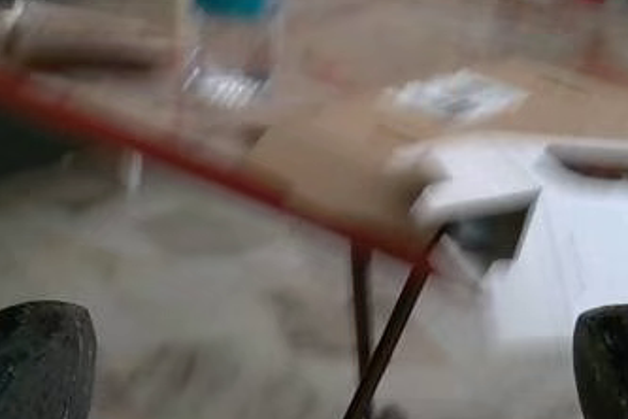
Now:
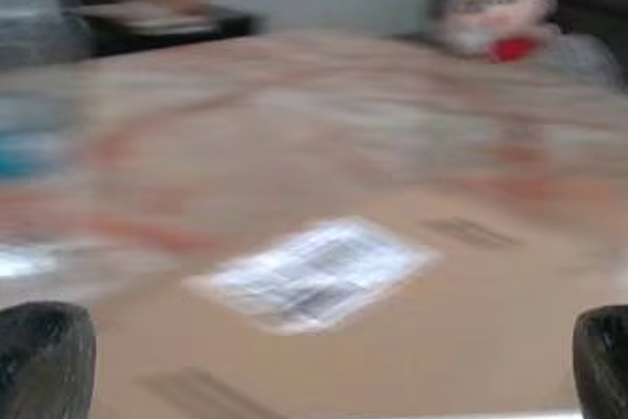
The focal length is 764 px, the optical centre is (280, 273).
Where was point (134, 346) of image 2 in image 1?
[346, 115]
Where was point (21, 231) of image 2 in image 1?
[252, 55]
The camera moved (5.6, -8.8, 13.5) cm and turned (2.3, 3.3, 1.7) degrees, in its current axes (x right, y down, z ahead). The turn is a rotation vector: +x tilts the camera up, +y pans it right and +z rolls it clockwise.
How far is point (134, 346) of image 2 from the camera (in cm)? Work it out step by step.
In image 1: (346, 115)
Lens distortion: small
Corrected for the turn = (346, 115) rotated by (-2.3, -3.3, -1.7) degrees = (297, 146)
Disparity in y = 146 − 346 = -200 px
Pixels from centre = 146 − 273 = -127 px
Depth = (focal length × move down − pixels from centre × move ahead) / disparity = (764 × (-8.8) − (-127) × 13.5) / (-200) = (-6723.2 − (-1714.5)) / (-200) = -5008.7 / (-200) = 25.0 cm
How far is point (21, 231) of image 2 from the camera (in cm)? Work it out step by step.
In image 1: (252, 55)
Lens distortion: small
Corrected for the turn = (252, 55) rotated by (-2.3, -3.3, -1.7) degrees = (202, 89)
Disparity in x = 202 − 21 = 181 px
Pixels from centre = 202 − 280 = -78 px
Depth = (focal length × move right − pixels from centre × move ahead) / disparity = (764 × 5.6 − (-78) × 13.5) / 181 = (4278.4 − (-1053)) / 181 = 5331.4 / 181 = 29.5 cm
